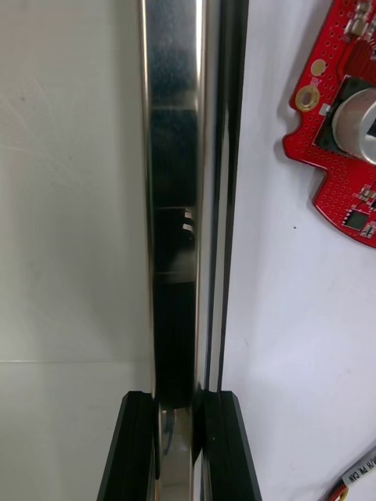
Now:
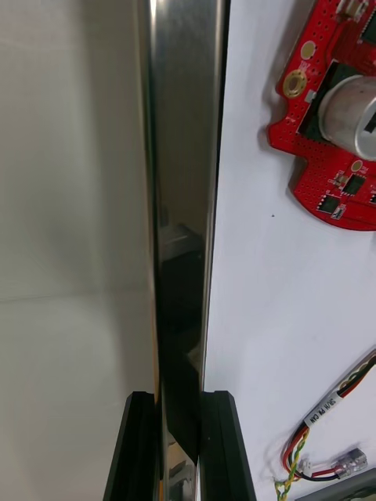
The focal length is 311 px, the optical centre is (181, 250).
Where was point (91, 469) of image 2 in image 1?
out of view
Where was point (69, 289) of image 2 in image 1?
out of view
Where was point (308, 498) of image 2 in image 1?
out of view
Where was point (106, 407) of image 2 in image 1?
out of view
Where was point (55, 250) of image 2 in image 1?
out of view
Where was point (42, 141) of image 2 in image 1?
out of view
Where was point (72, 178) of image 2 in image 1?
out of view
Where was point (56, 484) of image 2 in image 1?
out of view
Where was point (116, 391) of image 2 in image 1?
out of view
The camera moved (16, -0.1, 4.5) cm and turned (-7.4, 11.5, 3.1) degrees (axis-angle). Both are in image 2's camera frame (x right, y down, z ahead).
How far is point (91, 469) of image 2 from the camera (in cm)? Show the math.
Same point in image 1: out of view, so can't triangulate
Depth ≈ 15.1 cm
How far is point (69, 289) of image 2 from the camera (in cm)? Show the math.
Same point in image 1: out of view, so can't triangulate
Depth ≈ 10.2 cm
